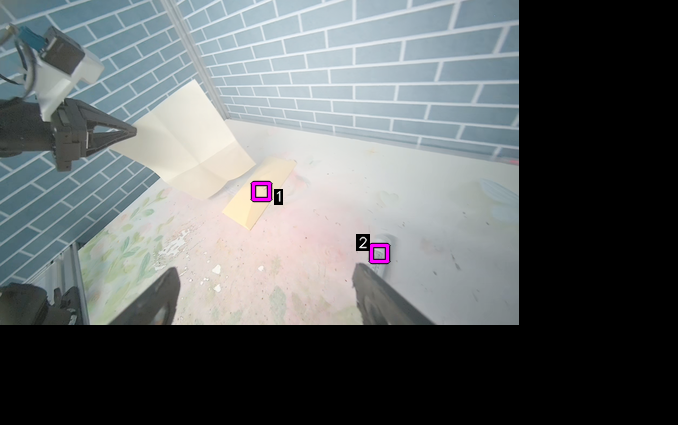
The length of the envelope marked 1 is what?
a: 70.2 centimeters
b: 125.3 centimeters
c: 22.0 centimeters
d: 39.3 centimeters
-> c
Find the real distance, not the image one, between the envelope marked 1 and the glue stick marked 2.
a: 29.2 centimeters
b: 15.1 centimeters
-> a
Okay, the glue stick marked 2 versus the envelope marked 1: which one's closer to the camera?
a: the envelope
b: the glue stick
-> b
